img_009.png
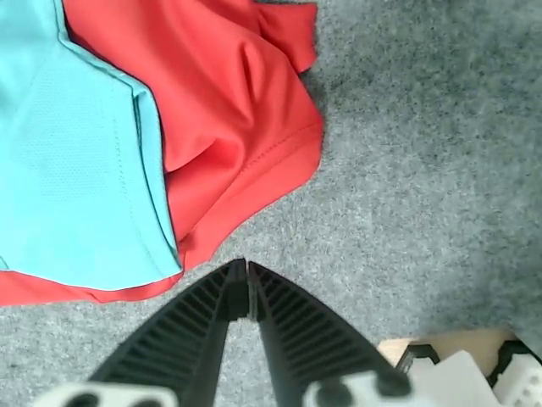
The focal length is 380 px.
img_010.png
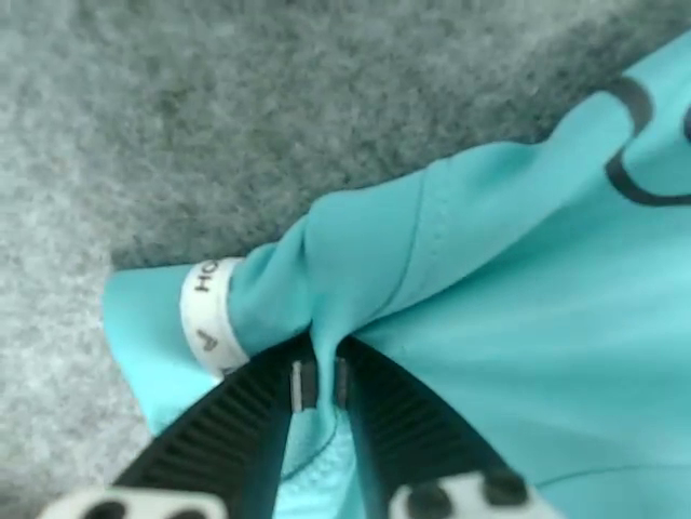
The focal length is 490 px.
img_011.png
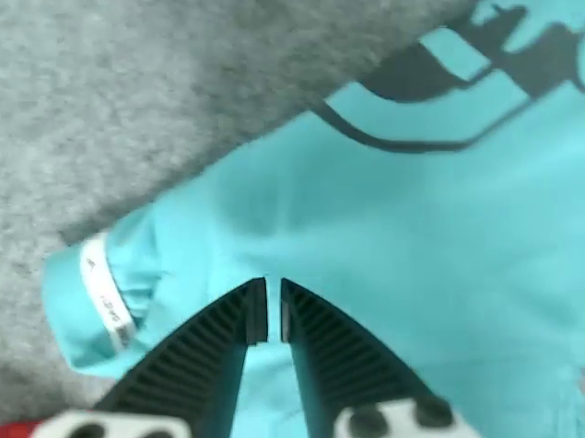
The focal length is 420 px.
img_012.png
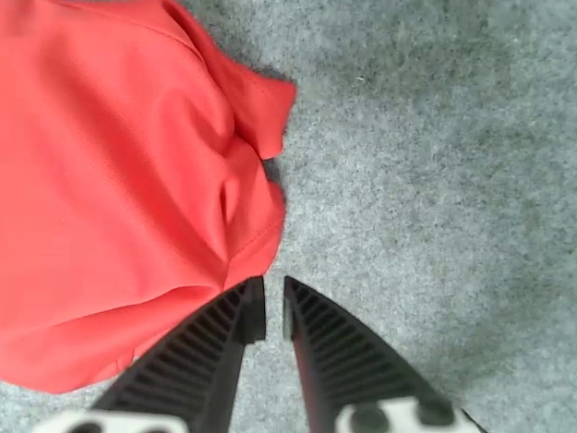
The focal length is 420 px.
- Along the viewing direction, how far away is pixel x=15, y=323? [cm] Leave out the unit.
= 17.3
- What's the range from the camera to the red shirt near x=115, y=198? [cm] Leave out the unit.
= 15.6
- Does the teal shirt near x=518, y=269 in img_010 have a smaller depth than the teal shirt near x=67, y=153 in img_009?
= yes
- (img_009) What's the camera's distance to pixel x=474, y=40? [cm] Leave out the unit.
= 19.4
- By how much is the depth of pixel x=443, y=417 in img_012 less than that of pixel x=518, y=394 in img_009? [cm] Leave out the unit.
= 14.5
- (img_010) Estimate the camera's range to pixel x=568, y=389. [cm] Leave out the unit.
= 12.1
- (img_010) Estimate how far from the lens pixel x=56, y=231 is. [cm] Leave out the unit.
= 9.6
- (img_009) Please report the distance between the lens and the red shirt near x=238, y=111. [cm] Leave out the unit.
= 16.5
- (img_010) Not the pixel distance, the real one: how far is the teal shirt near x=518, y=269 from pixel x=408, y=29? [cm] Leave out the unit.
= 5.4
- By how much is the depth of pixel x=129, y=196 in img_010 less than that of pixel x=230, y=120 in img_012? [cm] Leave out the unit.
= 7.6
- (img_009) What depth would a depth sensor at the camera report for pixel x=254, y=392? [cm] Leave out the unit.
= 26.1
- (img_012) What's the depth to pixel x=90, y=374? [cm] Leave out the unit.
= 20.1
